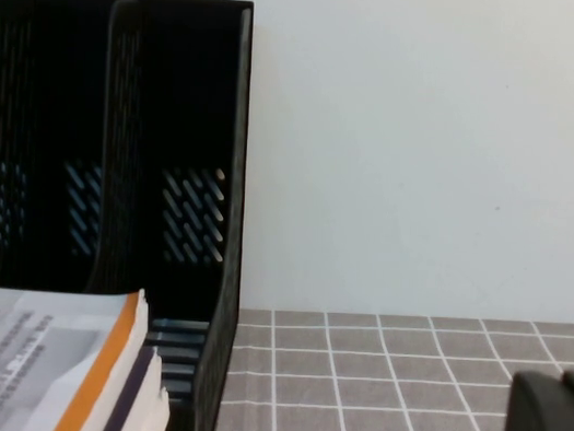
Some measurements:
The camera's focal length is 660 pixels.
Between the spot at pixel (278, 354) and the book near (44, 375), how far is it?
Approximately 32.6 centimetres.

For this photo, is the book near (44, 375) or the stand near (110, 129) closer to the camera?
The book.

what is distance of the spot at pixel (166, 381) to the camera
Approximately 49.4 centimetres.

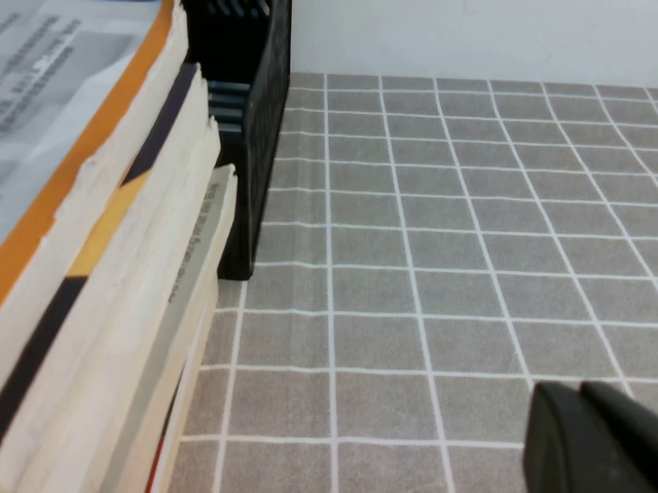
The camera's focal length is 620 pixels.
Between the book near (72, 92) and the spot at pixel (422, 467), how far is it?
Approximately 20.0 centimetres.

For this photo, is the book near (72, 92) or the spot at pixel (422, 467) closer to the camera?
The book near (72, 92).

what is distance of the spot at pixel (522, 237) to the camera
Approximately 40.0 centimetres.

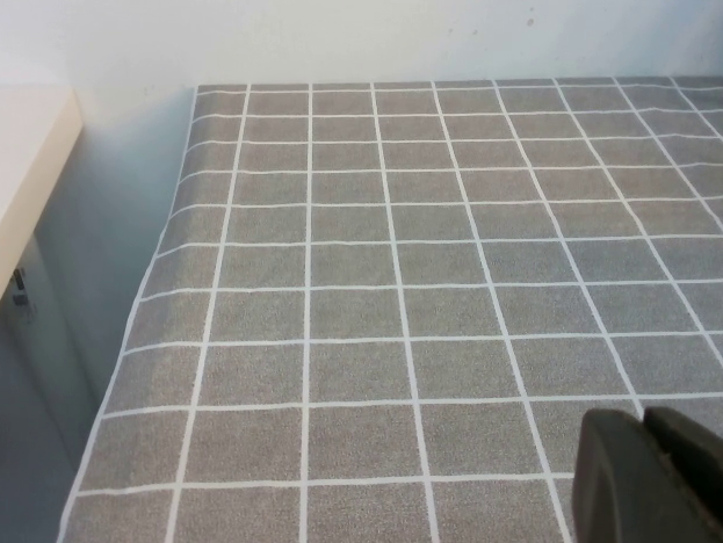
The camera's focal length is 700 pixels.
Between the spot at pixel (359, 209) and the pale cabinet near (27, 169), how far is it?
Approximately 22.4 centimetres.

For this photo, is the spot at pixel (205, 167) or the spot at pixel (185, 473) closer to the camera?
The spot at pixel (185, 473).

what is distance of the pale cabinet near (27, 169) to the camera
Approximately 47.1 centimetres.

